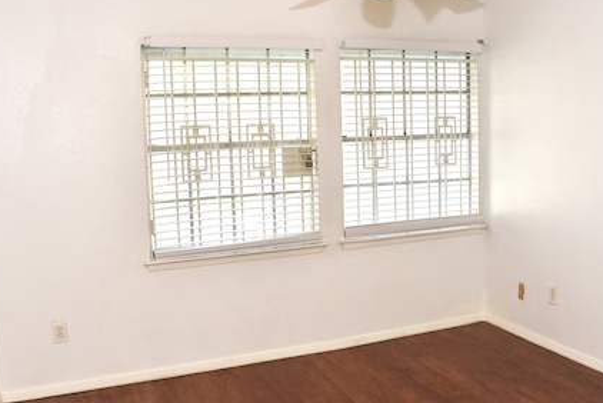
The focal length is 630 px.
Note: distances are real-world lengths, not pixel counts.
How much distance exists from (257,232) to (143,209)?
675 mm

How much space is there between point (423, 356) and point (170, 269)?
1.60 m

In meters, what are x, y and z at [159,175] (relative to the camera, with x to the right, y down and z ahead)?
(-0.80, -0.15, 3.64)

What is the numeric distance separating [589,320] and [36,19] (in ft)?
11.3

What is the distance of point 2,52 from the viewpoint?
3.32 m

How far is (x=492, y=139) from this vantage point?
4.29 metres

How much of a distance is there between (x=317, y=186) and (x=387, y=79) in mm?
838

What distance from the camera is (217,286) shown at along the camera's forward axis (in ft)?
12.5

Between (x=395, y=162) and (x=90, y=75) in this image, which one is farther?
(x=395, y=162)

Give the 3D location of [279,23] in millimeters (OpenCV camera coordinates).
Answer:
(-130, -1063, 3747)

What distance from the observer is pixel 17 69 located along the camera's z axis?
3346 mm

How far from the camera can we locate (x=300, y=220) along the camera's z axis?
3928mm

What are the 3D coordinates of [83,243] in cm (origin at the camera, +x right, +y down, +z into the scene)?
(-119, 23, 355)

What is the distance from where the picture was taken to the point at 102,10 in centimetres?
345

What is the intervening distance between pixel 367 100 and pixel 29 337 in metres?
2.37

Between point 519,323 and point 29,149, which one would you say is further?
point 519,323

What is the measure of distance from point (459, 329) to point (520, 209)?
3.05 ft

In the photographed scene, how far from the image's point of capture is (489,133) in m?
4.31

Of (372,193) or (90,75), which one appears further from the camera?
(372,193)

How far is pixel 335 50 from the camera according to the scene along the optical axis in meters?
3.88

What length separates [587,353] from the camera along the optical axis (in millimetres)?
3565
